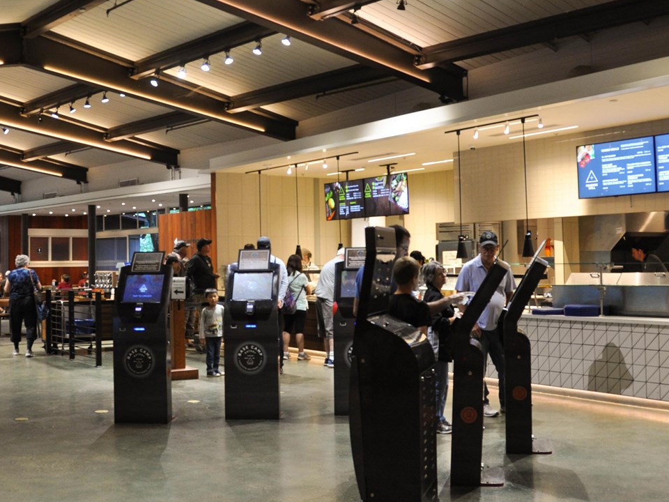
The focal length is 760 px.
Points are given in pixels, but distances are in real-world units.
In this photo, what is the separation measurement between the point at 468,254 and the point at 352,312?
4840 millimetres

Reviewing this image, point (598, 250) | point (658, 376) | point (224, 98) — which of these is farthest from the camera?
point (224, 98)

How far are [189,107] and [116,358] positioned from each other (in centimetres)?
660

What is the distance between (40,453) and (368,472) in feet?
9.20

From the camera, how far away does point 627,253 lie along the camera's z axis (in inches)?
335

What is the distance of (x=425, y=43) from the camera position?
9605 millimetres

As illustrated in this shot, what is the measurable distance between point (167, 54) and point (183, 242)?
2.90 metres

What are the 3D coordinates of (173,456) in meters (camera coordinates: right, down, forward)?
(-1.11, 1.42, 5.18)

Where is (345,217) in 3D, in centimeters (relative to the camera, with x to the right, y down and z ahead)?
(20, -58, 1317)

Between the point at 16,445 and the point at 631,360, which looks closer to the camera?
the point at 16,445

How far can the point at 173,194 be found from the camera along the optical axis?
17.1m

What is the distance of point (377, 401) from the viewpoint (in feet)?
11.9

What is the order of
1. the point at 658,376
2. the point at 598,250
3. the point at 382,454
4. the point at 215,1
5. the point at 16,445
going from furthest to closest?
the point at 598,250 → the point at 215,1 → the point at 658,376 → the point at 16,445 → the point at 382,454

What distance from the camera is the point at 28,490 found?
4369 mm

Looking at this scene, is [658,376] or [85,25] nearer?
[658,376]

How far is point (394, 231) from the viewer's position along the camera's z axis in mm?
4434

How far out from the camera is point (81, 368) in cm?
995

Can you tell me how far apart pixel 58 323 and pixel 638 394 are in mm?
8666

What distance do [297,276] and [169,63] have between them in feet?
11.6

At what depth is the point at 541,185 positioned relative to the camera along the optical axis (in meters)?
10.4

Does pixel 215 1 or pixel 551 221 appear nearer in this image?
pixel 215 1

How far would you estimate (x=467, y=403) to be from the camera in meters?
4.37

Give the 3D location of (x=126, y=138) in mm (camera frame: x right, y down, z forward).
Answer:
(-4317, -2334, 15550)
